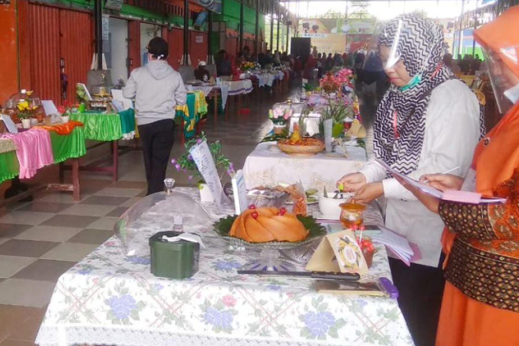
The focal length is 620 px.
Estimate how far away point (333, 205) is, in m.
2.102
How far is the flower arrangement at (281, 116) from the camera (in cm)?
451.6
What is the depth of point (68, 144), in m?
5.254
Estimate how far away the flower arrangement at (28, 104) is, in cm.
490.6
